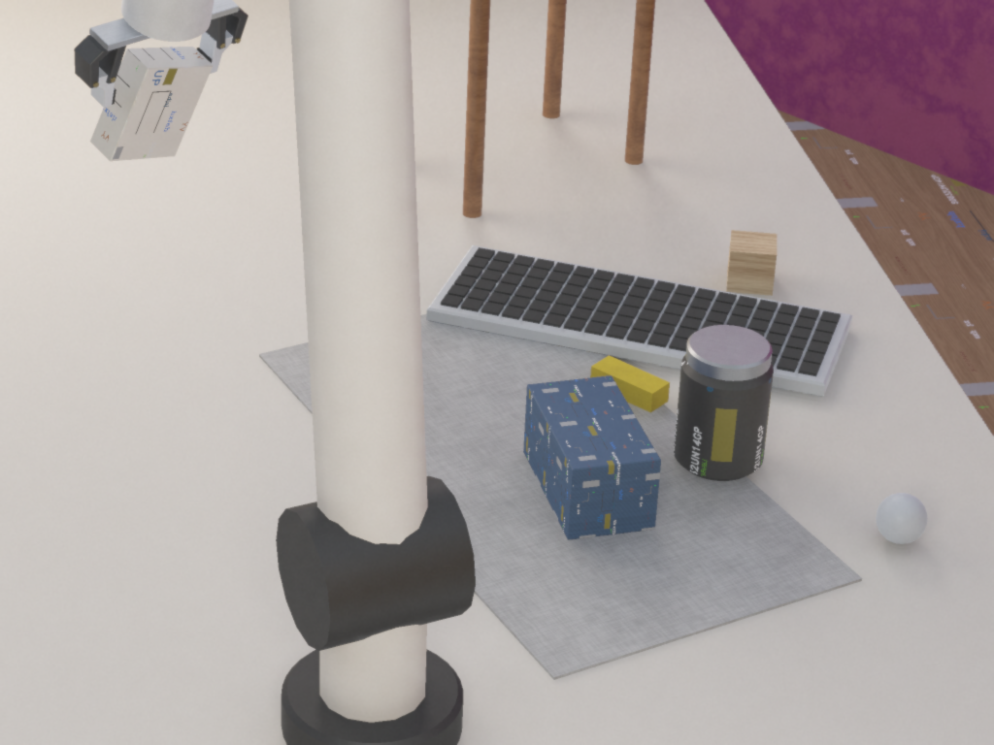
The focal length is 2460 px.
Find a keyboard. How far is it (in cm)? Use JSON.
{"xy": [631, 314], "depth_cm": 217.5}
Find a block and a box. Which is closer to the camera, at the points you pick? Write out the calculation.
Block: pixel (634, 383), depth ≈ 207.0 cm
Box: pixel (151, 103), depth ≈ 186.3 cm
Compare the depths: 186.3 < 207.0
Closer to the camera: box
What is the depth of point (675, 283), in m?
2.228
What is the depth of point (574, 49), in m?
2.721
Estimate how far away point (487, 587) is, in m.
1.845
